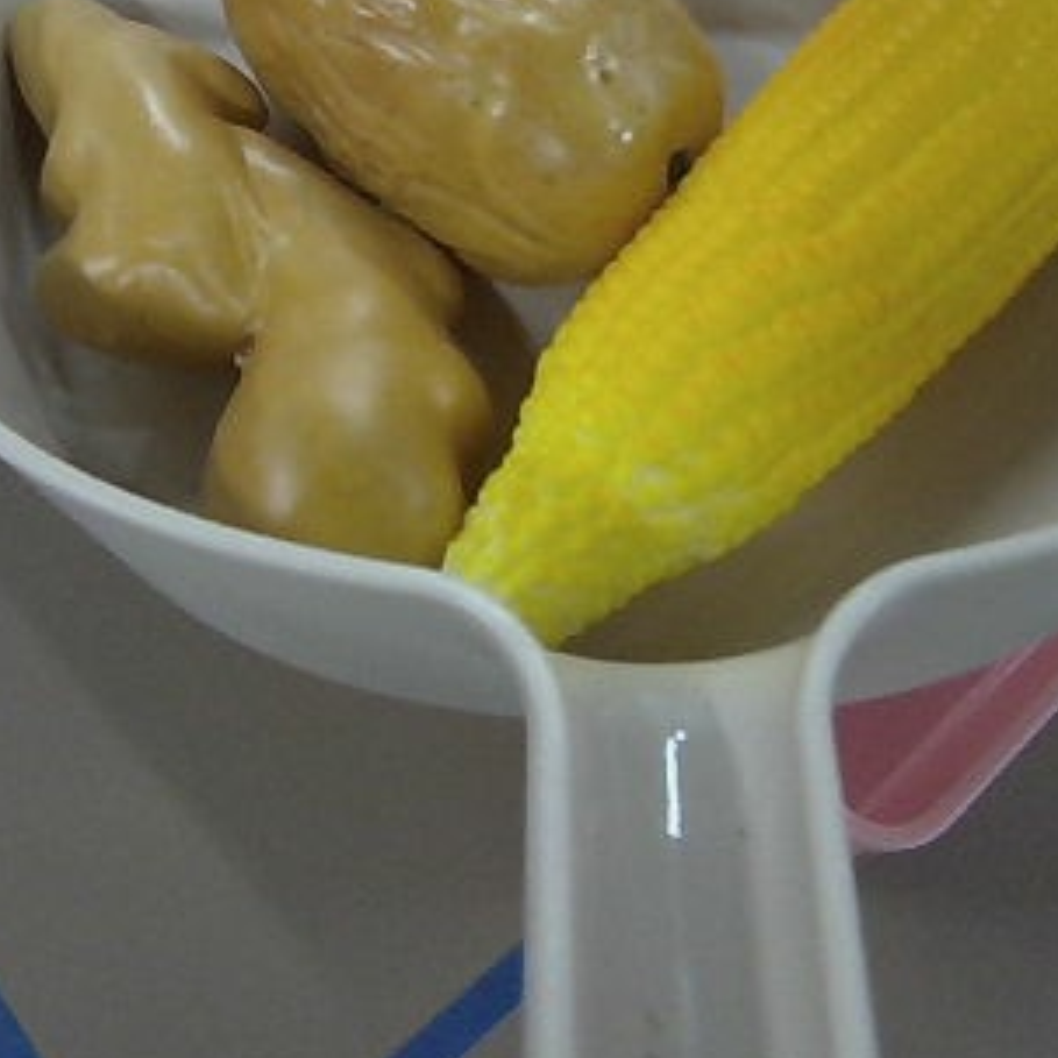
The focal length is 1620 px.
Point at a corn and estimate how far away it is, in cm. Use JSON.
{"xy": [1000, 71], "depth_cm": 20.7}
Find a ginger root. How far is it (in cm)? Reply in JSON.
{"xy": [214, 246], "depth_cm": 21.2}
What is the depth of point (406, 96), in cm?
21.4
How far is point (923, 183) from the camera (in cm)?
20.2
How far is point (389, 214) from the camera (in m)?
0.22
